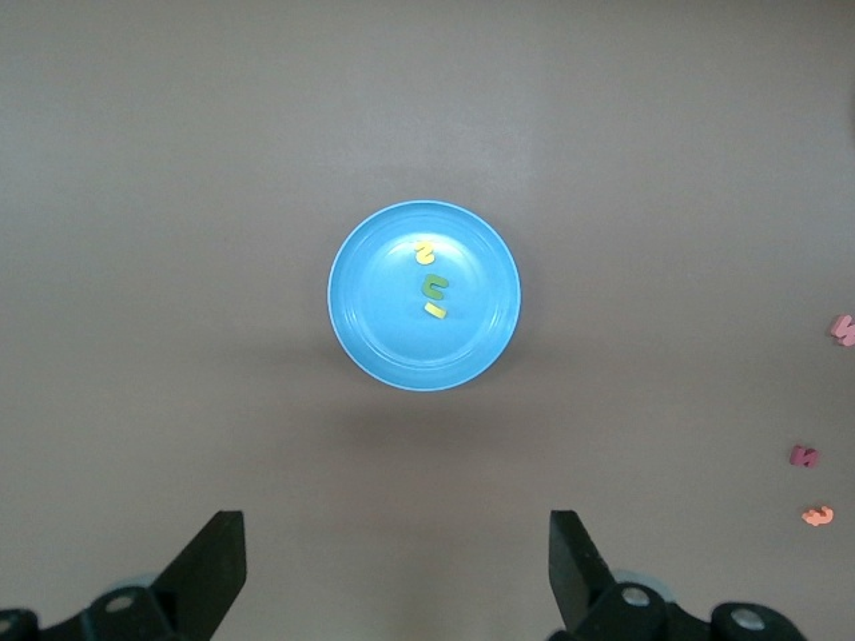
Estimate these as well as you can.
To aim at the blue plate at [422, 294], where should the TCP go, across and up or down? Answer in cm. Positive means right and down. (+0.0, -6.2)
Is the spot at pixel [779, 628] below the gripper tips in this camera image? yes
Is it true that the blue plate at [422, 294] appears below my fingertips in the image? no
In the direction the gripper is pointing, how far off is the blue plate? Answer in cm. 38.9
